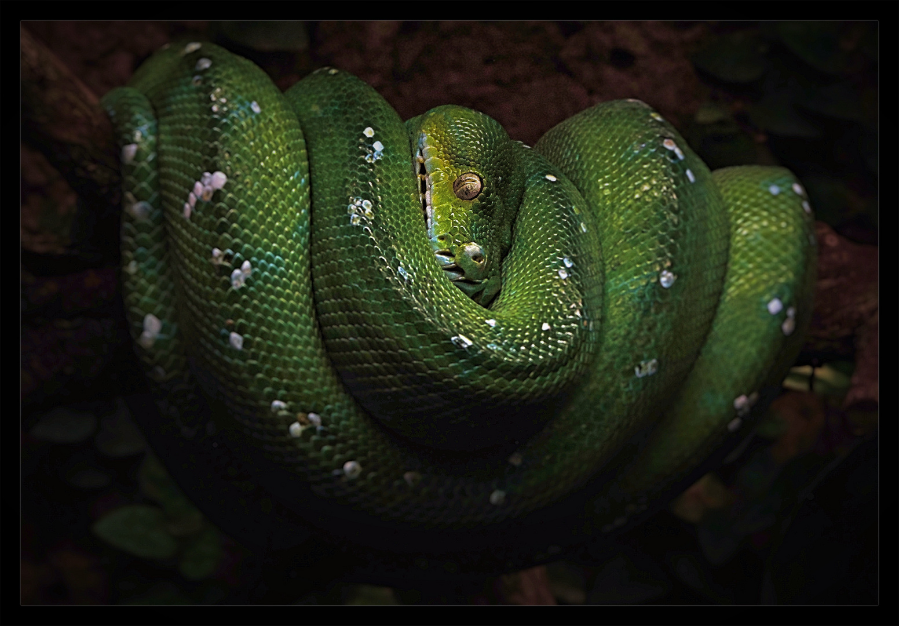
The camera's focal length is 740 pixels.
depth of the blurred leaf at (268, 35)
25.2 centimetres
